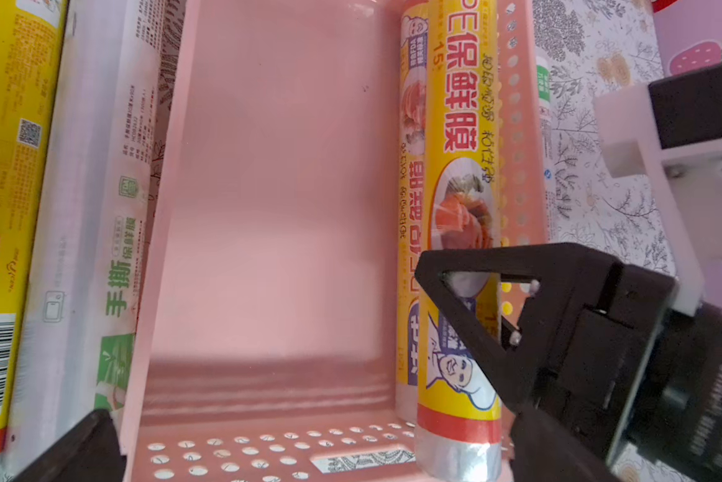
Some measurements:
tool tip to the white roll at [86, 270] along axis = 89 mm
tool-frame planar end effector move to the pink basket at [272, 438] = left by 28 mm, then down by 131 mm
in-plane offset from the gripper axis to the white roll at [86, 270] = left by 106 mm, then down by 28 mm
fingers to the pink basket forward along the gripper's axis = 83 mm
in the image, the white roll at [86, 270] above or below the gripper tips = above
